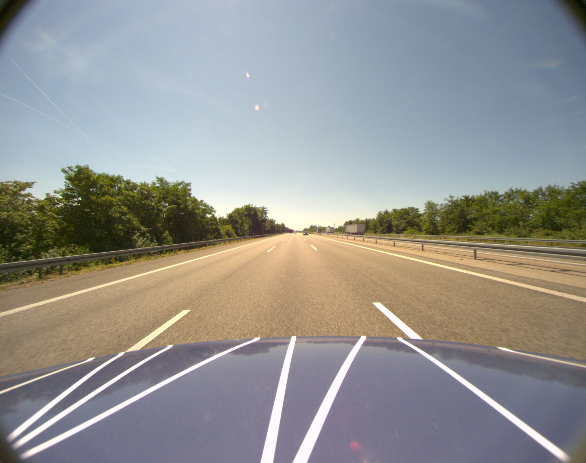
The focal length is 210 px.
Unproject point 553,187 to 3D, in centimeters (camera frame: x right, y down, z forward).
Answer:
(3507, -622, 2786)

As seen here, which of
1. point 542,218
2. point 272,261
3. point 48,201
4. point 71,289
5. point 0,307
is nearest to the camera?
point 0,307

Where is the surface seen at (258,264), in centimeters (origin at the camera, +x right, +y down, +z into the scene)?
(-184, 156, 1047)

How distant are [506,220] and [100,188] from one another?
48.1 metres

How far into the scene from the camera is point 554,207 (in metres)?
24.8

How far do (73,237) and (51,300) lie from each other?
525 inches

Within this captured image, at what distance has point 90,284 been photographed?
23.8 ft

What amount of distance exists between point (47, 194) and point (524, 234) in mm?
48171

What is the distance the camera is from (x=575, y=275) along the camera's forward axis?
6.74 m

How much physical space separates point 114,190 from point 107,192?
34.2 inches

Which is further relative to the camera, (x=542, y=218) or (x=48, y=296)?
(x=542, y=218)

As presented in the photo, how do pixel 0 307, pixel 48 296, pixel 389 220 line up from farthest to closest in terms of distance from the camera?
pixel 389 220
pixel 48 296
pixel 0 307

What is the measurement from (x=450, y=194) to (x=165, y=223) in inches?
1949

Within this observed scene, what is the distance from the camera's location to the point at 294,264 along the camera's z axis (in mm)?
10118

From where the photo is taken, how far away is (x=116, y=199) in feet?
52.5

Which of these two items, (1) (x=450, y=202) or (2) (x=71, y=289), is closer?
(2) (x=71, y=289)

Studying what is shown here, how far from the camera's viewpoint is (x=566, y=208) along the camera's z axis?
930 inches

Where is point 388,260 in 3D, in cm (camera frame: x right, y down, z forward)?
(487, 137, 1059)

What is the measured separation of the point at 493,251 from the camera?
27.6 ft

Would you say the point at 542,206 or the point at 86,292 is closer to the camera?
the point at 86,292

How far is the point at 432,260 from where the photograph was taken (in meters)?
10.2

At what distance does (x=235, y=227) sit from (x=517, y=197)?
163ft

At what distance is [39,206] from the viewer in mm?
13275
